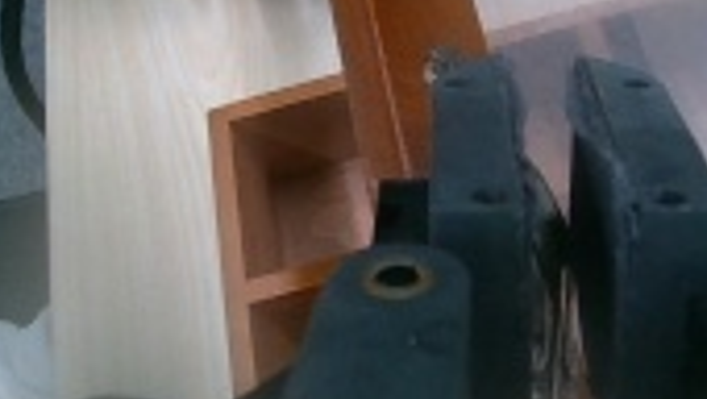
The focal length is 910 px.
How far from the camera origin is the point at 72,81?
1.292 feet

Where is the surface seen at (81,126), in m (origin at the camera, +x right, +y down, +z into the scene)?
(-0.110, -0.031, 0.384)

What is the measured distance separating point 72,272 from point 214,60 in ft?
0.324

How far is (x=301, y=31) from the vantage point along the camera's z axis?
37.8 centimetres

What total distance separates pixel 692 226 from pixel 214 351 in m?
0.270

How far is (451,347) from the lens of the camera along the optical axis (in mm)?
66

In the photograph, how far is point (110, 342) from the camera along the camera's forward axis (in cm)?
34.3

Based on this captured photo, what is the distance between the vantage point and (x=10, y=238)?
20.76 inches

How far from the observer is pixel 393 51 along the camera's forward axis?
0.143 meters

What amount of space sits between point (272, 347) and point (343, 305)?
0.207m

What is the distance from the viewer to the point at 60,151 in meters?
0.381

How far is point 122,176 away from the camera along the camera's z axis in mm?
369

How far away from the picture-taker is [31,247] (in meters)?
0.522

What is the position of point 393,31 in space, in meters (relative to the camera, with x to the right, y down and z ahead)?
(0.007, -0.028, 0.148)

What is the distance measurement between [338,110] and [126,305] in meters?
0.110

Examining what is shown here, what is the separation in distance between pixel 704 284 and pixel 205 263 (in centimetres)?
28.0

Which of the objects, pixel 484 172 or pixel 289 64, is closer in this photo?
pixel 484 172

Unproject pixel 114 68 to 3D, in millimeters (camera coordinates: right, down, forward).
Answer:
(-100, -56, 391)

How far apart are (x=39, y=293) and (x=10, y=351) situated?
0.067 meters
